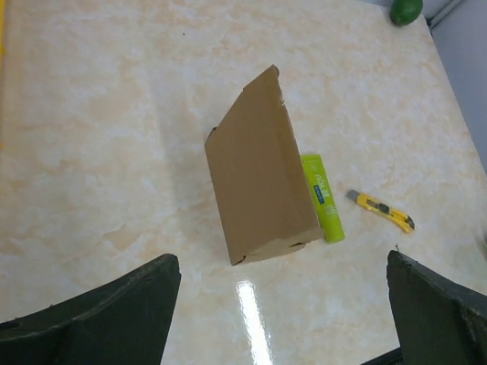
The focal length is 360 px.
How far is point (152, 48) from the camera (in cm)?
52.3
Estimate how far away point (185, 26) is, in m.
0.56
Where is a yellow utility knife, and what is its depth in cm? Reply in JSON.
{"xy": [398, 217], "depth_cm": 63.5}
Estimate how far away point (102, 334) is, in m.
0.09
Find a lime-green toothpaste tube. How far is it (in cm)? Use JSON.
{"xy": [313, 167], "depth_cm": 57.6}
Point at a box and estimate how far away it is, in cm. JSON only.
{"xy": [262, 194], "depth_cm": 38.6}
